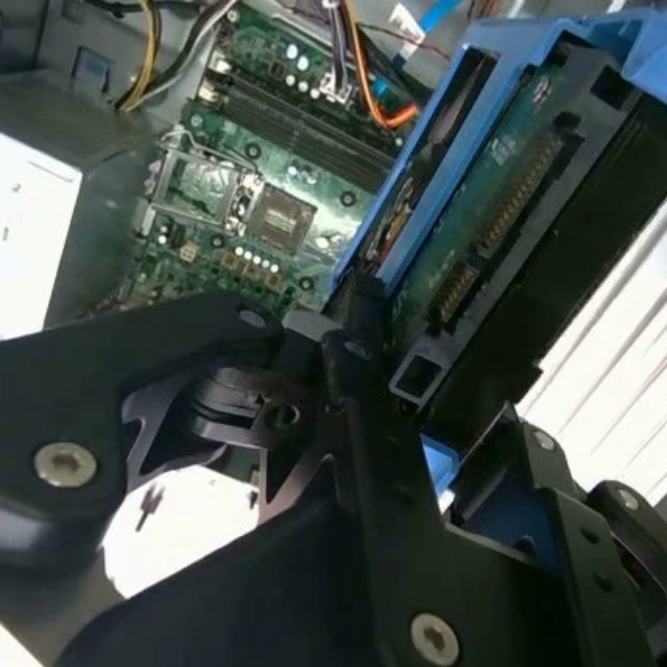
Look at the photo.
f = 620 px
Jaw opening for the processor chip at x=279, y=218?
4.1 centimetres
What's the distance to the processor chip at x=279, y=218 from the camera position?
46.0 centimetres
